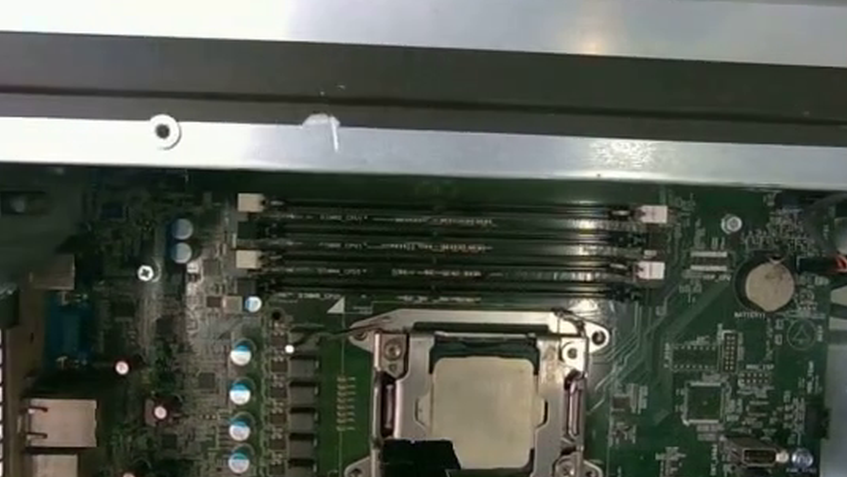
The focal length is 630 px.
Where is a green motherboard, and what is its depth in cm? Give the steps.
Position in the image: (230, 338)
Edges: (44, 361), (822, 392)
Span in the image = √((822 - 44)² + (392 - 361)²) = 779 px
Physical span ≈ 31.0 cm
Distance = focal length × physical span / span in the image = 630 × 31.0 / 779 = 25.1 cm
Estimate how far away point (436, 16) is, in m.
0.274
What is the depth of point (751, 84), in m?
0.095
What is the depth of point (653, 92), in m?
0.094
